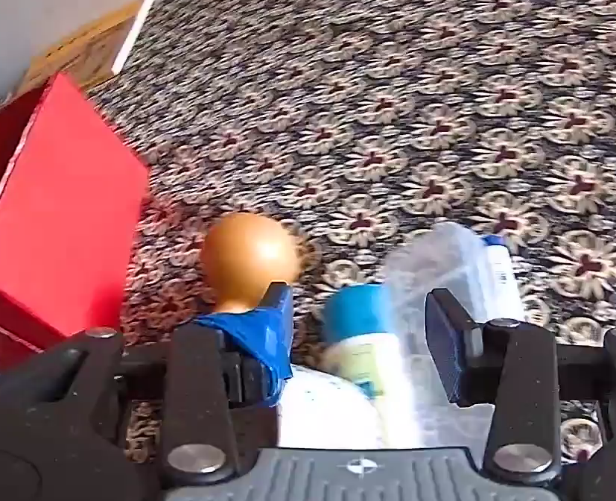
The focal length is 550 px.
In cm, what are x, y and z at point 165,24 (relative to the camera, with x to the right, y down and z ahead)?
(-17.8, -26.7, 61.9)

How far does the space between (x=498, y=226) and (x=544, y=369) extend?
212 millimetres

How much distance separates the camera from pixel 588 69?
0.983ft

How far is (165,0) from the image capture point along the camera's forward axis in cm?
65.9

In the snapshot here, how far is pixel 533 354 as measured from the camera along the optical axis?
0.082 metres

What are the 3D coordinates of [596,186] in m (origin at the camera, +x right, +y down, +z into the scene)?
(0.148, -0.029, 0.258)

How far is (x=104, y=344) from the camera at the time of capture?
0.291 ft

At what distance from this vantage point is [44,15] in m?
0.671

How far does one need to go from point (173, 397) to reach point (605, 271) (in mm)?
223

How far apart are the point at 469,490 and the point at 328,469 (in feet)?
0.051

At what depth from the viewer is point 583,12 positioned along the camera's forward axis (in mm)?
325

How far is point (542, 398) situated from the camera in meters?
0.069

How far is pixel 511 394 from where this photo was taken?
0.233 feet

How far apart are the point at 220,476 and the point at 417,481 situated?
0.022 metres

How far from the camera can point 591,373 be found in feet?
0.267

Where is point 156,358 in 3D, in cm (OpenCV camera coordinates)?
(-2.6, 1.9, 9.3)

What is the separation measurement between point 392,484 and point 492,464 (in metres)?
0.012
